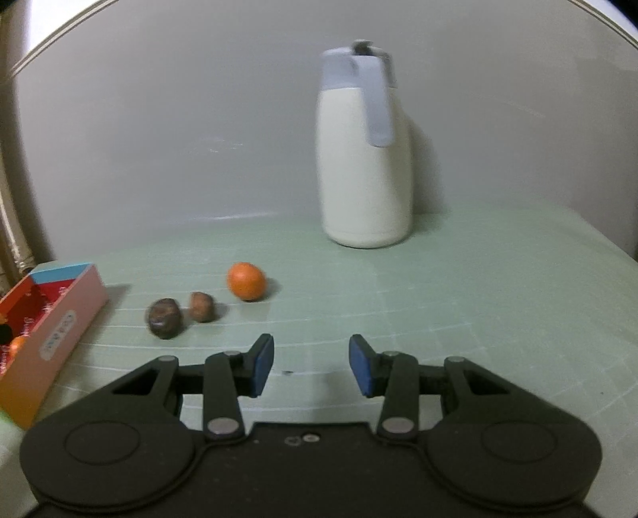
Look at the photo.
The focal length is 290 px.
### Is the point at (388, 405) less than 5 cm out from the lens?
Nope.

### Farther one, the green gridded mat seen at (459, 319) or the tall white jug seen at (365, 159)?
The tall white jug is the more distant one.

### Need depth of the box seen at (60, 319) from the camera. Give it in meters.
Estimated at 0.235 m.

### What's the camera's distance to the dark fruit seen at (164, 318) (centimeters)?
The camera is 26.5 cm from the dark fruit seen at (164, 318).

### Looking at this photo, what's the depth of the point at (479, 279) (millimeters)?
Roughly 299 mm.

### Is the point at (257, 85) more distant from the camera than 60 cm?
Nope.

